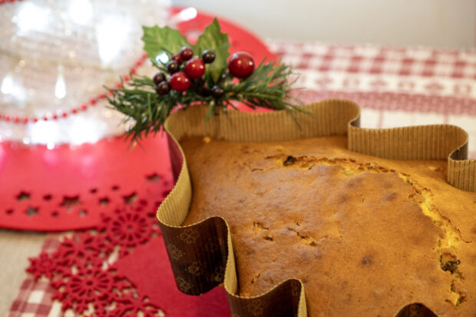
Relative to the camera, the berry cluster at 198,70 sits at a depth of 50.8 centimetres.
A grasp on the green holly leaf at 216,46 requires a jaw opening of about 2.2 centimetres.
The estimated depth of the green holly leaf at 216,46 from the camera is 53.8 centimetres.
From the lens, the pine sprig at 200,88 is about 53.0 centimetres away.
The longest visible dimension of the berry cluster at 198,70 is 6.0 centimetres.
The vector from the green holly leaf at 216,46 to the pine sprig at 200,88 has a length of 2.9 centimetres.
